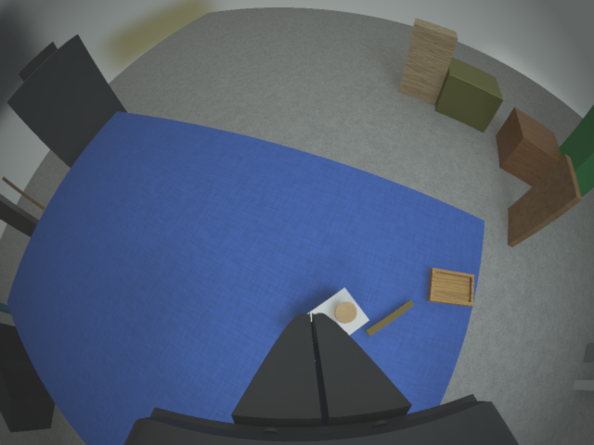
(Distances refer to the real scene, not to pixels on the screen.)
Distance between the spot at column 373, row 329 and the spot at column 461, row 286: 24 cm
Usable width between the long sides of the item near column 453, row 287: 6 cm
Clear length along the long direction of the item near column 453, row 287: 11 cm
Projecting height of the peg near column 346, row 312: 2 cm
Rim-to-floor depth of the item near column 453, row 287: 1 cm
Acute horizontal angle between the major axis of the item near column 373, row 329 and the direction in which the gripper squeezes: 29 deg
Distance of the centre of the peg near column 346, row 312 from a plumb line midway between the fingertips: 6 cm
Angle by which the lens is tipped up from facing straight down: 25 deg
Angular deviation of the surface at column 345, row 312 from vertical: 90 deg
